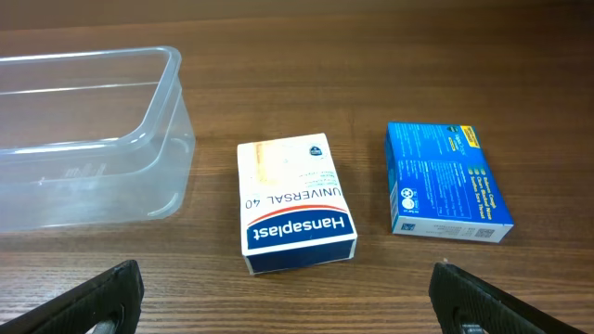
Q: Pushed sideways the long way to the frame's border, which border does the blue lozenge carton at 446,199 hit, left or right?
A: Left.
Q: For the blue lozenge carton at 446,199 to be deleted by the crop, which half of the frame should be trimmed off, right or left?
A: Right.
